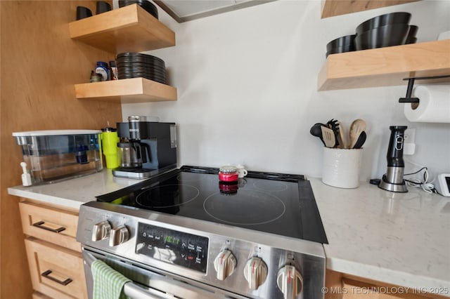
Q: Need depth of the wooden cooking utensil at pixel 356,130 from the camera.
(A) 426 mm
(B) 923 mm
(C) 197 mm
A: B
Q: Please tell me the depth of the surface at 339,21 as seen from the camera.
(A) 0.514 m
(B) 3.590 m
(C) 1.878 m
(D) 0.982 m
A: D
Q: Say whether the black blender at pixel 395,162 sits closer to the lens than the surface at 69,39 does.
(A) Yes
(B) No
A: A
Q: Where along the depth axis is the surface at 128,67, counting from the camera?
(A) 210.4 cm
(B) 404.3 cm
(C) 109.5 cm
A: C
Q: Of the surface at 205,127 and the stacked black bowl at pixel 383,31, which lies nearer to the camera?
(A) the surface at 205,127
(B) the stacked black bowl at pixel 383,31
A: B
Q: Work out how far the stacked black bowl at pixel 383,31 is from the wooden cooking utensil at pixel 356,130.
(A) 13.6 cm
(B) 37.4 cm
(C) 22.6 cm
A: B
